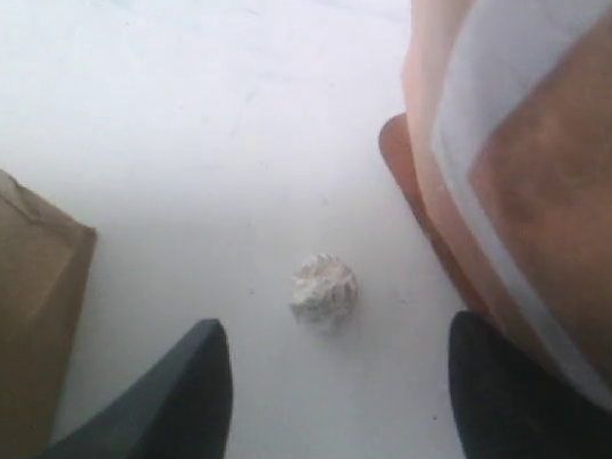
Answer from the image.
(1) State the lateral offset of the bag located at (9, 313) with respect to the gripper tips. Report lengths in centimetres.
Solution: 7.8 cm left.
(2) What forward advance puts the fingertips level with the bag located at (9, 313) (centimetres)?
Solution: 2.3 cm.
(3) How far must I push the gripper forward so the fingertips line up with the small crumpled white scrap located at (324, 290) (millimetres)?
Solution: 32 mm.
